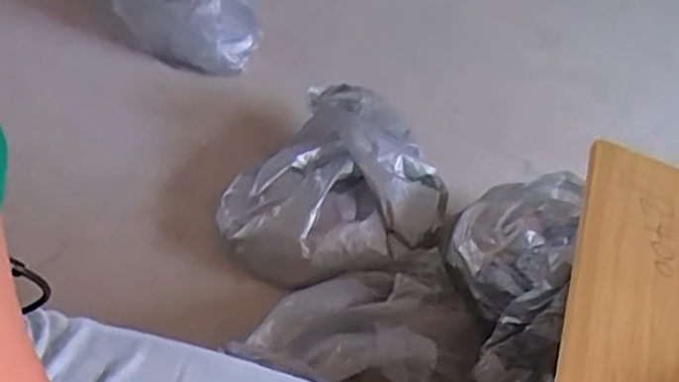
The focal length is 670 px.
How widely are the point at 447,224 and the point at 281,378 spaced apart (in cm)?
82.6

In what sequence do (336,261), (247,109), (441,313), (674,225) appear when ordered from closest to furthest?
(674,225) → (441,313) → (336,261) → (247,109)

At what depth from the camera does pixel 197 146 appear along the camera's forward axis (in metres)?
1.594

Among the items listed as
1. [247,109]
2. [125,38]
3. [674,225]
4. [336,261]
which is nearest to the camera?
[674,225]

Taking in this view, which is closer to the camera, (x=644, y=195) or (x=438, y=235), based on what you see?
(x=644, y=195)

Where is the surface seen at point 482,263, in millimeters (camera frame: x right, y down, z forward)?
(258, 131, 1215)

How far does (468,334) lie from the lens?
1.107 metres

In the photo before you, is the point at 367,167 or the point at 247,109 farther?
the point at 247,109

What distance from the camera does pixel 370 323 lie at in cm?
105.4

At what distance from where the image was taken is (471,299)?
1.219 meters

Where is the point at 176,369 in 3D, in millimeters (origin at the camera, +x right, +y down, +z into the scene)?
(-133, 146, 550)

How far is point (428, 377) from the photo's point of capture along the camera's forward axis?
3.325 ft

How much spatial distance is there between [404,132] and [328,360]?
690 millimetres

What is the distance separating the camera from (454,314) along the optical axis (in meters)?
1.164

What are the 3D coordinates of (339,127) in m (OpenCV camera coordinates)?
(0.001, -0.137, 1.450)

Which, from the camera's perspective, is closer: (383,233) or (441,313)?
(441,313)

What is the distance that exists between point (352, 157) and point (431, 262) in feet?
0.918

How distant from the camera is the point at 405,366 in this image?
1.008 meters

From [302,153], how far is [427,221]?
0.979 feet

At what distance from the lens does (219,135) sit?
1588 mm

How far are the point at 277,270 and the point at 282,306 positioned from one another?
0.773 feet

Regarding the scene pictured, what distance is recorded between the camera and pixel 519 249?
1.209m

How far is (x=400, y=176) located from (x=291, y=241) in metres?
0.302
